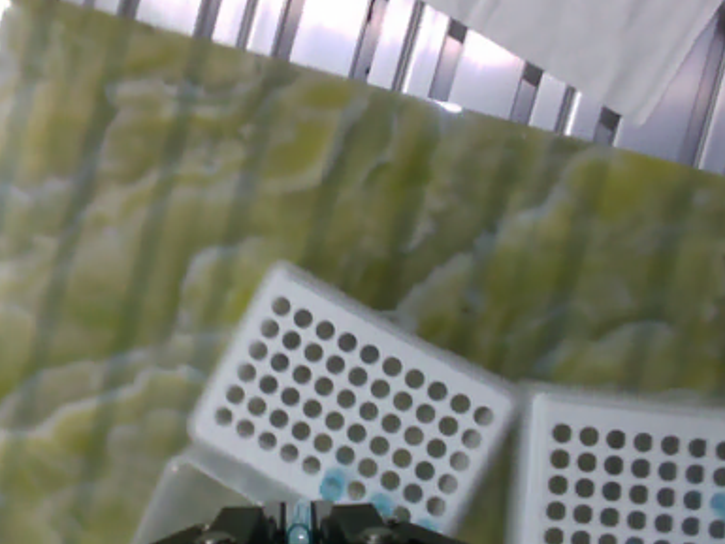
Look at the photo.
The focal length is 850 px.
Estimate the camera's range to the spot at pixel 616,159. Give it in cm. Answer in JSON.
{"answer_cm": 40.2}

need distance the spot at pixel 155,95 to the spot at pixel 185,230
Give it in cm. Answer in JSON.
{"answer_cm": 6.8}

Would you say the spot at pixel 185,230 lies more than 30 centimetres from where the camera is? Answer in JSON.
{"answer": true}

How far back from the lens is the spot at pixel 343,454 in cm? Answer in JSON.
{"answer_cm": 34.8}

Estimate how far from the lens the spot at pixel 398,104 is. Give it in cm. Answer in JSON.
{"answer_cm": 40.5}

Can you tell how far the spot at pixel 155,95 is from the camera in cm? Answer in JSON.
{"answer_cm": 40.9}

Find the depth of the spot at pixel 287,162. Give it in cm. Answer in JSON.
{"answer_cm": 40.6}

Camera distance of the spot at pixel 618,31 in cm? Answer in JSON.
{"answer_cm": 40.4}

